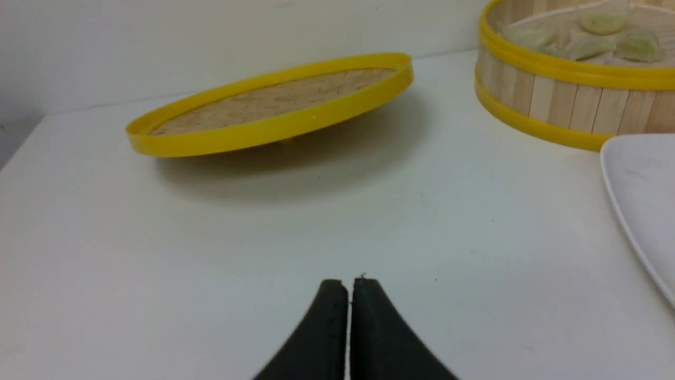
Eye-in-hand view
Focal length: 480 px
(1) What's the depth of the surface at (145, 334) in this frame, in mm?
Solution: Roughly 295 mm.
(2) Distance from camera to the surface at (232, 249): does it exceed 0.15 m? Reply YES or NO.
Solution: YES.
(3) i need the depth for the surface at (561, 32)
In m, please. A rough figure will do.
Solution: It's 0.51 m away.
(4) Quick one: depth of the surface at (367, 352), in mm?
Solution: Maybe 83 mm.
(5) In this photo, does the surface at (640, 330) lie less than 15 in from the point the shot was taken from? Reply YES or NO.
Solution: YES.
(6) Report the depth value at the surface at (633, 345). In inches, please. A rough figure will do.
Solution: That's 10 in.
